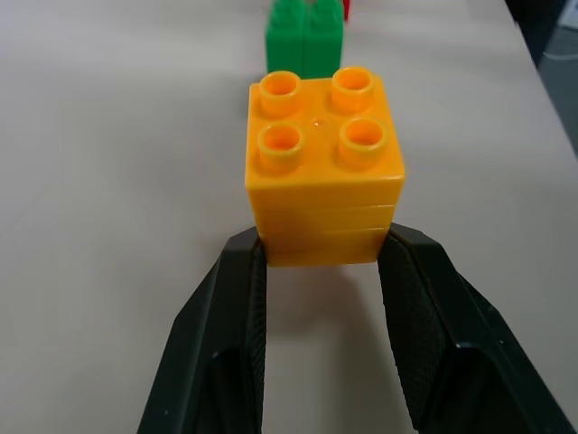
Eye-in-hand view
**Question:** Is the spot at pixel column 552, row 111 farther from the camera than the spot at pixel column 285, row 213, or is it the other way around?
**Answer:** spot at pixel column 552, row 111

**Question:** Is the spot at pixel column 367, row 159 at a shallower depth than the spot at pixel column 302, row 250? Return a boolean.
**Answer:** True

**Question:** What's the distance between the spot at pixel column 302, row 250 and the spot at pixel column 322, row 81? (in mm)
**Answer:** 44

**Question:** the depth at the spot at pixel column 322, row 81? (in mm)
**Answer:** 92

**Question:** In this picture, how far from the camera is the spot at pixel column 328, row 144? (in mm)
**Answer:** 80

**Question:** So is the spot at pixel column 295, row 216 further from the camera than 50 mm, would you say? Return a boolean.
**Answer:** True

